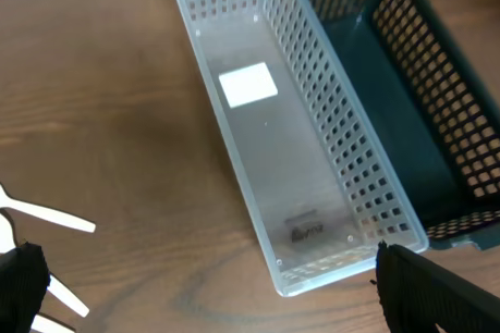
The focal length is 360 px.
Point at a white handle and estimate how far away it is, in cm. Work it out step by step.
Pixel: (46, 213)
Opposite edges: (7, 201), (94, 228)
Size in the image = sqrt((94 - 7)**2 + (228 - 201)**2) = 91 px
Actual size ~ 10.1 cm
Depth = focal length * actual size / size in the image = 360 * 10.1 / 91 = 40.0 cm
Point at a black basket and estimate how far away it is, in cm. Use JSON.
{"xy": [477, 187], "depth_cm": 35.1}
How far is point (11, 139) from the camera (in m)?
0.40
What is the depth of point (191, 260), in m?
0.36
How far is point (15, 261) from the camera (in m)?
0.08
